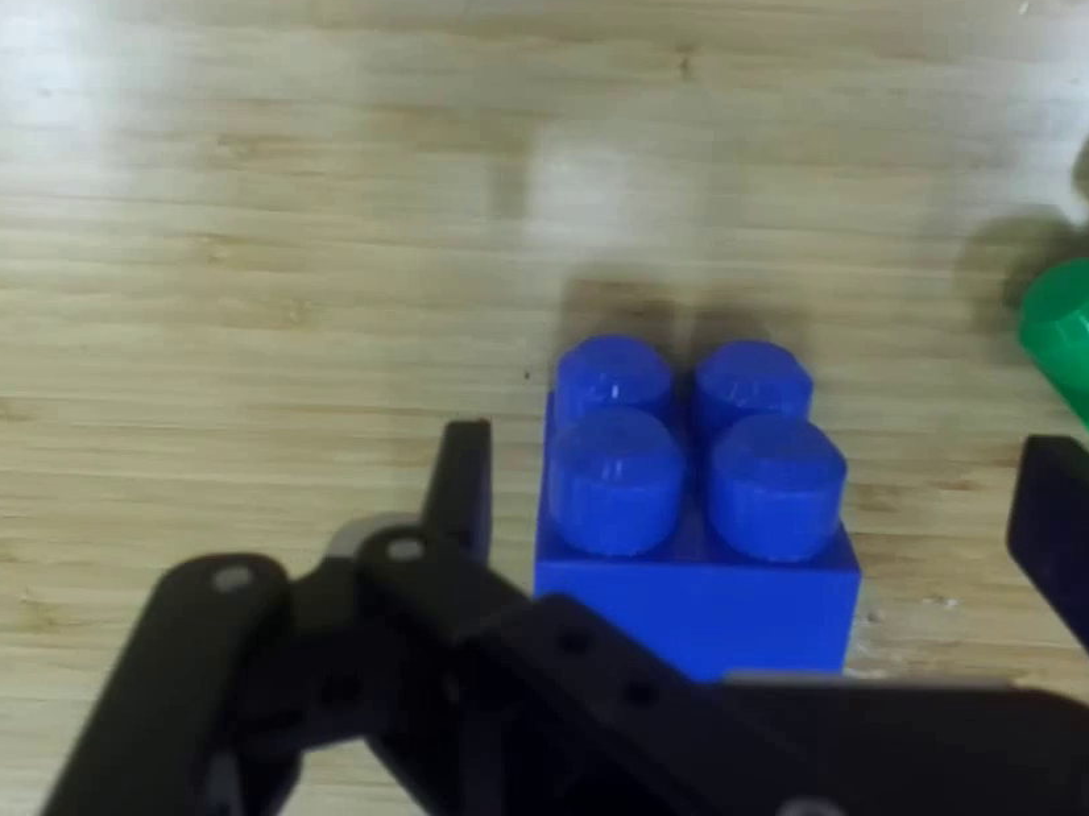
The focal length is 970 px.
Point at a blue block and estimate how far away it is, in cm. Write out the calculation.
Pixel: (728, 589)
Edge pixels: (540, 506), (838, 515)
Size in pixels = √((838 - 540)² + (515 - 506)²) = 298 px
Physical size ≈ 5.8 cm
Depth = focal length · physical size / size in pixels = 970 · 5.8 / 298 = 18.9 cm
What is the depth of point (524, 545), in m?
0.266
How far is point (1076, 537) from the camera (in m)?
0.140
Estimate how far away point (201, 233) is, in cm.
22.1
